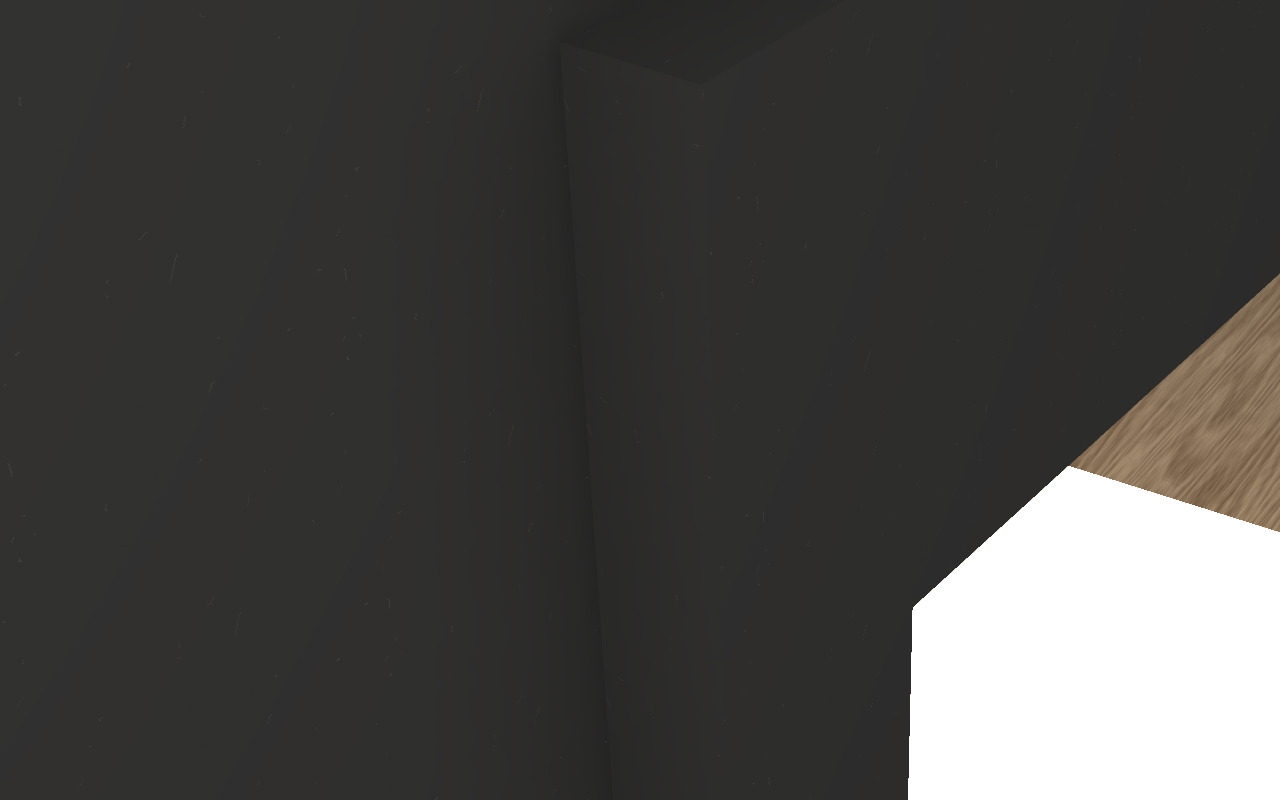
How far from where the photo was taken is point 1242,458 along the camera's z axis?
2102 millimetres

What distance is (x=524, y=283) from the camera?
1.104 feet

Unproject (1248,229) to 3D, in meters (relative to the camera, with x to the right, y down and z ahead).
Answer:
(0.145, -0.041, 0.552)

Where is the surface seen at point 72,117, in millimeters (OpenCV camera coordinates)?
(-64, -32, 261)

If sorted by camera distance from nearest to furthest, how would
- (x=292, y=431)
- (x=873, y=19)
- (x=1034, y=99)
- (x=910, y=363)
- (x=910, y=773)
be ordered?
1. (x=292, y=431)
2. (x=873, y=19)
3. (x=910, y=363)
4. (x=1034, y=99)
5. (x=910, y=773)

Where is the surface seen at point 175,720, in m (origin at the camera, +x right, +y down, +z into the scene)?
(-0.062, 0.043, 0.307)

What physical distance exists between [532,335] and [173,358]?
0.231ft

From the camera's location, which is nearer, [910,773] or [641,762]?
[641,762]

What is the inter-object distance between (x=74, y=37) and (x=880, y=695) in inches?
8.25

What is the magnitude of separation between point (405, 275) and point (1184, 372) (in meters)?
1.989

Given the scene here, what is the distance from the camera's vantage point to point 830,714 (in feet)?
1.311

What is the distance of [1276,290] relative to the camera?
92.30 inches

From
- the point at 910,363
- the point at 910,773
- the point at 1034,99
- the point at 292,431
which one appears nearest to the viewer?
the point at 292,431

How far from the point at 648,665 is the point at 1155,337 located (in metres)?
0.200

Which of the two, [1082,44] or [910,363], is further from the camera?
[1082,44]

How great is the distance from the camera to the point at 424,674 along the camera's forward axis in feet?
1.142

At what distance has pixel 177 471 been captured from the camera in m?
0.293

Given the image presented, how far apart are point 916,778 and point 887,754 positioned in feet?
0.601

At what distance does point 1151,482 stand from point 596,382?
1.789 metres

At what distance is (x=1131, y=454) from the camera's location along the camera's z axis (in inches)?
83.27

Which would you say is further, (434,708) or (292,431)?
(434,708)

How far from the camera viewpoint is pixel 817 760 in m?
0.401

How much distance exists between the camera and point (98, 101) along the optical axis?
0.864 ft
